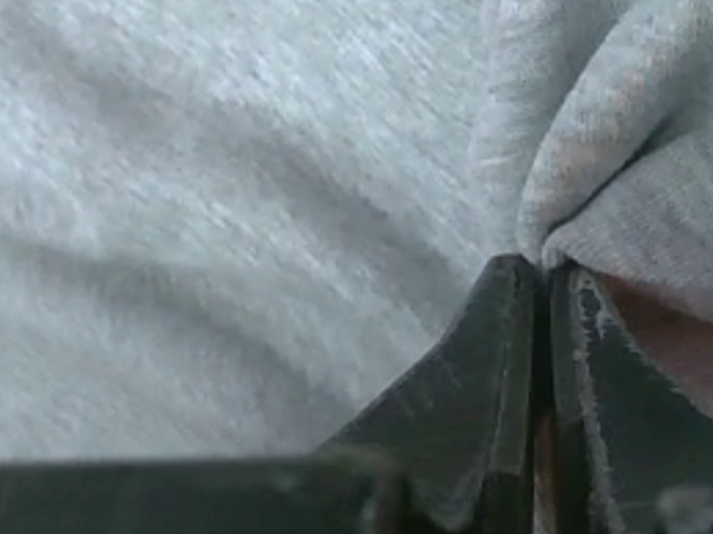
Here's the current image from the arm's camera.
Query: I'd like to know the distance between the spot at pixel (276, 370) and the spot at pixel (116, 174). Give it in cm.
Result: About 5.6 cm apart.
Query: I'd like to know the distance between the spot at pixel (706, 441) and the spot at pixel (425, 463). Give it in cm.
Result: About 2.2 cm apart.
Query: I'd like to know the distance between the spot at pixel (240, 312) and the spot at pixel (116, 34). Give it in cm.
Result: About 6.6 cm apart.
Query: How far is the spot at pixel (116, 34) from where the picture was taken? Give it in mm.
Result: Roughly 245 mm.
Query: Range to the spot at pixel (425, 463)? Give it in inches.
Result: 3.2 in, roughly.
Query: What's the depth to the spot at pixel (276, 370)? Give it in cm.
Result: That's 24.4 cm.
